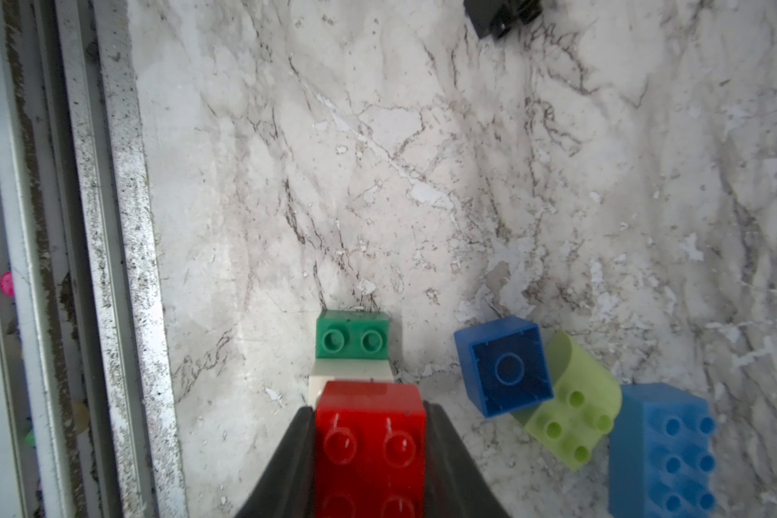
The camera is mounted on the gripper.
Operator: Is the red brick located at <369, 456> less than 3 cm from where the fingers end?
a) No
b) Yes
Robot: b)
